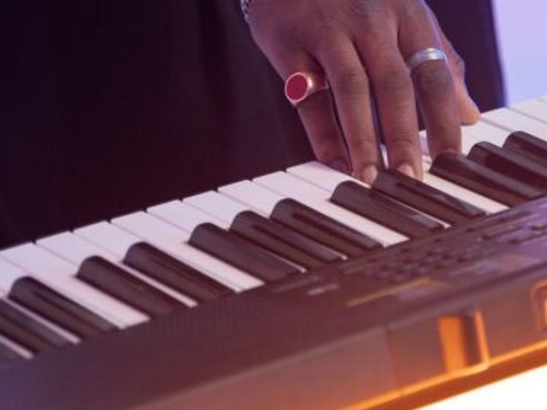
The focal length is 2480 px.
teleop here, will the keyboard key located at x=384, y=211 fit between the pads at 0.03 m open?
(a) No (b) Yes
(b) Yes
Depth estimate for the keyboard key located at x=384, y=211, please.
(a) 9.15 m (b) 1.22 m (c) 4.67 m (d) 2.38 m
(b) 1.22 m
